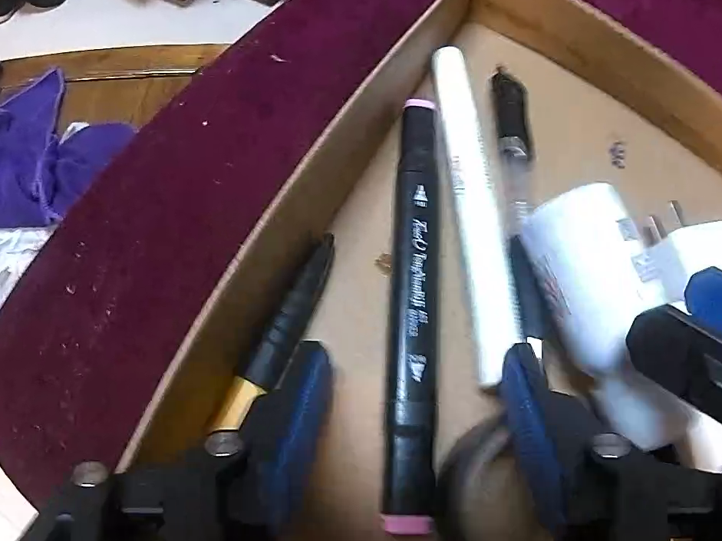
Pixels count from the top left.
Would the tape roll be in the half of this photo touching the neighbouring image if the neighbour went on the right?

yes

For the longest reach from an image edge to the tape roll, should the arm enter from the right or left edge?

left

